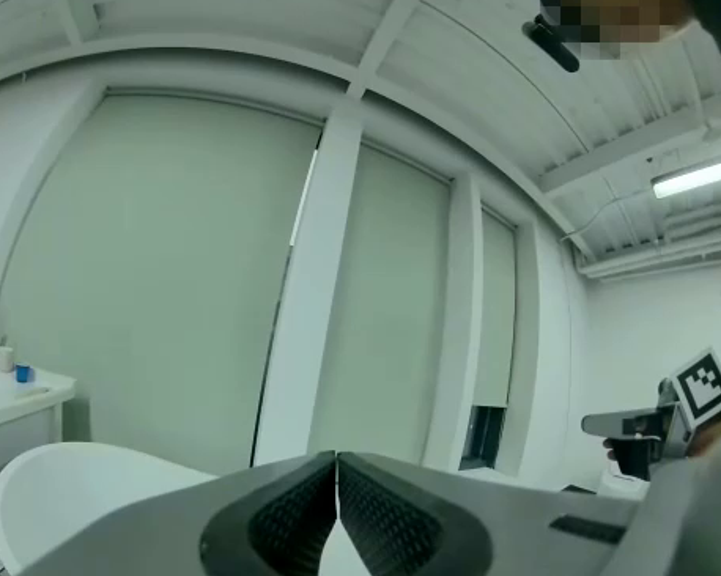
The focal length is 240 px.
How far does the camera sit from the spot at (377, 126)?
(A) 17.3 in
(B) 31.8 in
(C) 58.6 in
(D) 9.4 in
(C)
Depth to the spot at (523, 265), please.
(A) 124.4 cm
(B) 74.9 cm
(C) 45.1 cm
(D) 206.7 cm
(D)
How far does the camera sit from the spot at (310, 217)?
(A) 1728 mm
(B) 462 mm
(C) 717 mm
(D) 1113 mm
(D)
